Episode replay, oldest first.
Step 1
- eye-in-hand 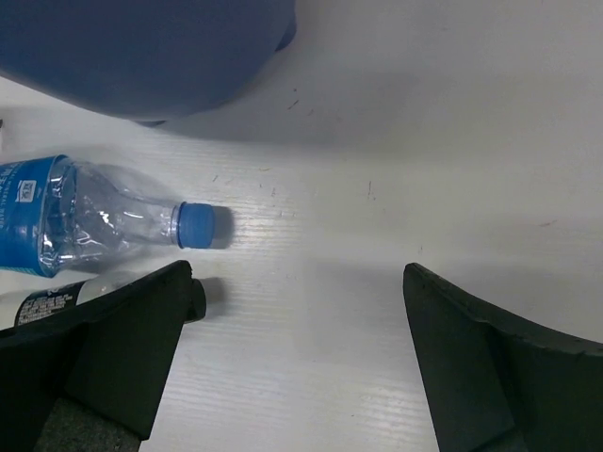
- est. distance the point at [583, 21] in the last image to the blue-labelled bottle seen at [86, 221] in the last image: 0.368 m
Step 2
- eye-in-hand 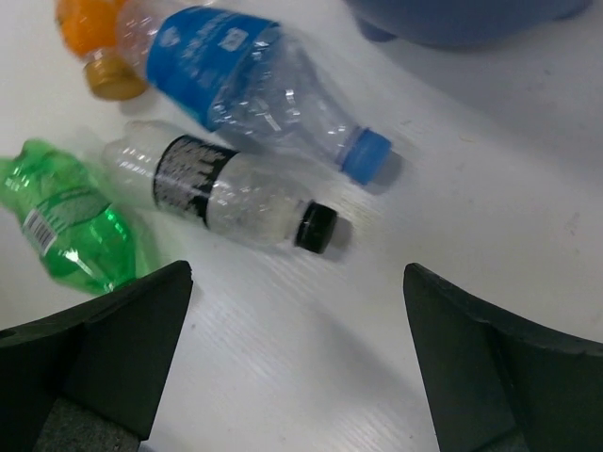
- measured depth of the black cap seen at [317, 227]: 0.221 m
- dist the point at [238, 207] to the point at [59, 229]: 0.127 m
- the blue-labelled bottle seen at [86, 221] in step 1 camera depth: 0.247 m
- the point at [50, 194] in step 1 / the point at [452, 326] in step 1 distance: 0.265 m
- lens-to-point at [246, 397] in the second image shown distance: 0.255 m
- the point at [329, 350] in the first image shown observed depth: 0.265 m
